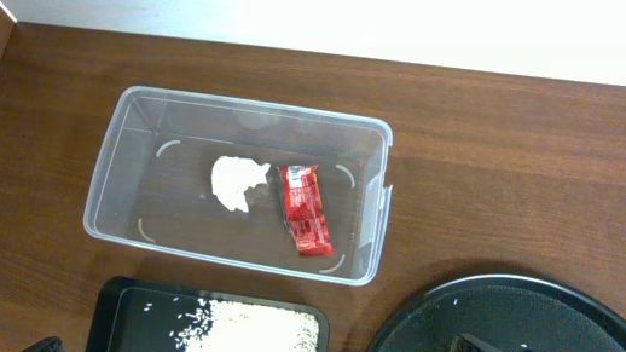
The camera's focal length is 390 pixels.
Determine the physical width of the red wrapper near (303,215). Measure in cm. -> Best guess: 4.8 centimetres.
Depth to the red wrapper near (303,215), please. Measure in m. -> 0.499 metres.
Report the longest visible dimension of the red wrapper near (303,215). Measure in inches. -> That's around 4.6 inches.
